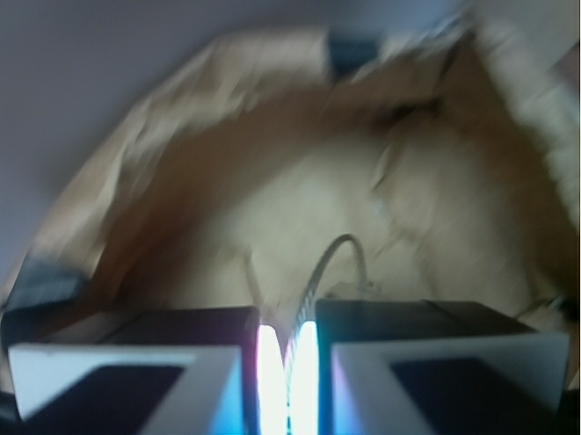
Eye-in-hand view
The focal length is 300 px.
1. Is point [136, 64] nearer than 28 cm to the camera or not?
yes
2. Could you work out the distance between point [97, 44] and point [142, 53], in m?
about 0.028 m
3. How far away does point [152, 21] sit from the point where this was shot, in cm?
about 18.2 cm
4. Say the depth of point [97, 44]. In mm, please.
about 177 mm
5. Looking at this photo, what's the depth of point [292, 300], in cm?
about 18.5 cm
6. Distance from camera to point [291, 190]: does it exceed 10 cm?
yes
